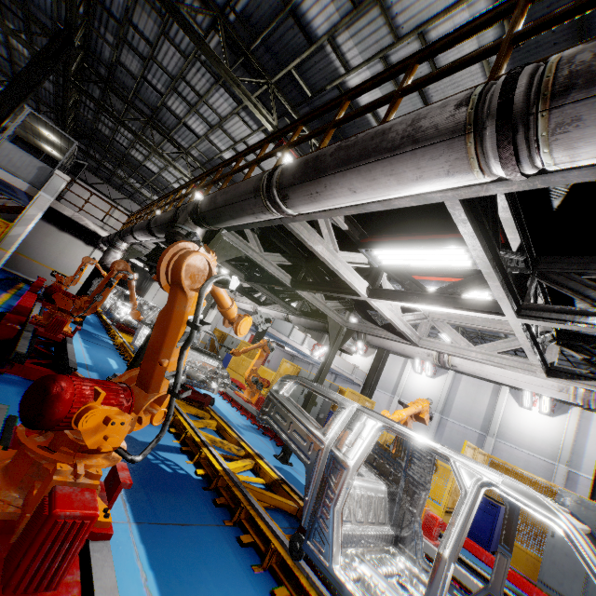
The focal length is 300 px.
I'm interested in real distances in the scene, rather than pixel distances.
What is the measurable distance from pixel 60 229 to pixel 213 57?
15.4m

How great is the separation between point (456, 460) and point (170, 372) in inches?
92.6

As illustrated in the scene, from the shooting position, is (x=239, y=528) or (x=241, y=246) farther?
(x=241, y=246)

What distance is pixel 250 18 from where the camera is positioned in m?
7.52

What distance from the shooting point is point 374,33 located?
6594mm

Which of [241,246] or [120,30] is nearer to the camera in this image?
[241,246]

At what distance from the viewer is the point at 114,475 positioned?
2.29 m

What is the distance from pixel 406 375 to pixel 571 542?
2859cm

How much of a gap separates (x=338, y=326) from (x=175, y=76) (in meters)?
10.5

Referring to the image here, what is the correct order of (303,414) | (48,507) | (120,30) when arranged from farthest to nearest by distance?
(120,30) > (303,414) > (48,507)

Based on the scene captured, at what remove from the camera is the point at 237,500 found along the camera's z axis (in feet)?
12.5

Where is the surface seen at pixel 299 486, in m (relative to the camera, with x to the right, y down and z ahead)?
(0.03, 3.60, 5.69)

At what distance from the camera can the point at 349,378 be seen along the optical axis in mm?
29938

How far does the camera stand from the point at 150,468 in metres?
3.77

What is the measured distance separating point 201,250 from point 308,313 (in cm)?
655

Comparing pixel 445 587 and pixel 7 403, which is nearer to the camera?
pixel 445 587

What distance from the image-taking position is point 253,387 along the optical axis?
9.88 metres

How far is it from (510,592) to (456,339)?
3.80 metres

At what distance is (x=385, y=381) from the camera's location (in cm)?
2981

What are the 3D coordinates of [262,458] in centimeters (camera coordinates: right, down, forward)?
(-65, 289, 536)

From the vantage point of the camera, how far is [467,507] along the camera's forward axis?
2137 mm

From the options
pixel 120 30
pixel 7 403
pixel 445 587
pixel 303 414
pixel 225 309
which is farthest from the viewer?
pixel 120 30

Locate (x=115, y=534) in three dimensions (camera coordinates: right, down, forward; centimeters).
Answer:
(-155, 199, 252)
